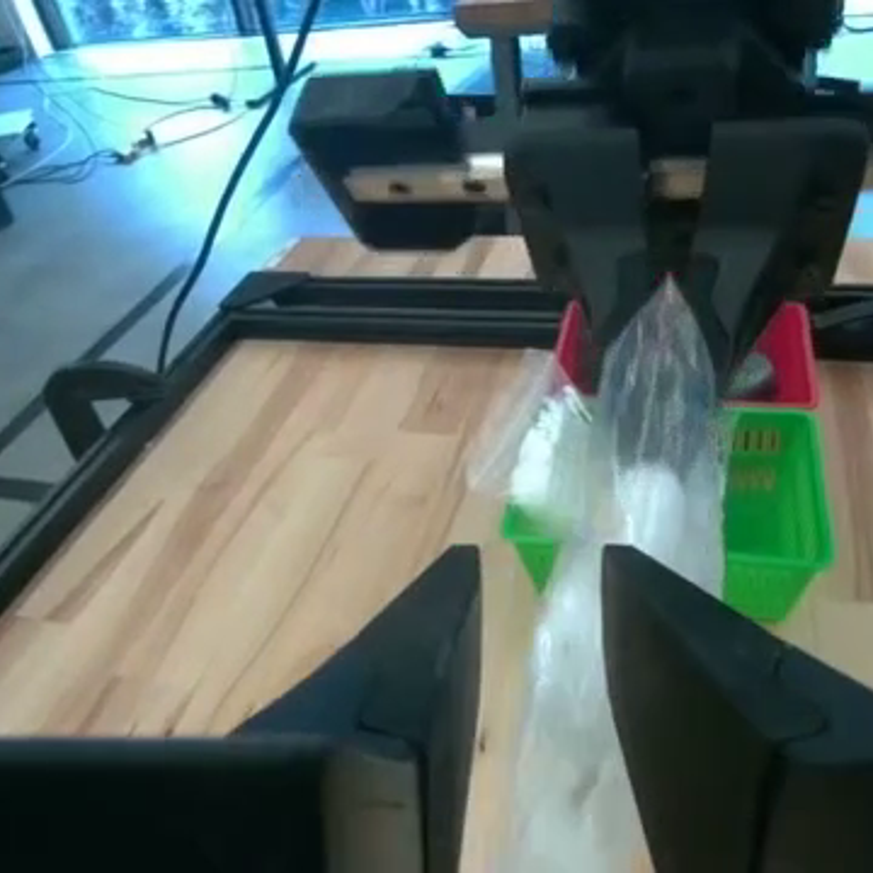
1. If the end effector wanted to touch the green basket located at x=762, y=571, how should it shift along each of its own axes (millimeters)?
118 mm right, 121 mm down, 220 mm forward.
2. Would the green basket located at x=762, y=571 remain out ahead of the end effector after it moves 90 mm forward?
Yes.
